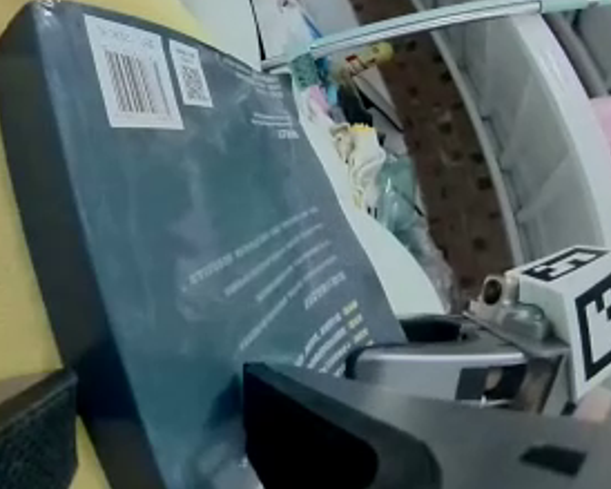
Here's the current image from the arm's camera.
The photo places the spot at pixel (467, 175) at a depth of one hundred eleven centimetres.
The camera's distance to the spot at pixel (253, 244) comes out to fourteen centimetres.
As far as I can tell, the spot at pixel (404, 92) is one hundred nineteen centimetres from the camera.
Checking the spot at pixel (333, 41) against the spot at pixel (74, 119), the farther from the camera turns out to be the spot at pixel (333, 41).
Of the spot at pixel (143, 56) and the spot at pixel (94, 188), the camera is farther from the spot at pixel (143, 56).
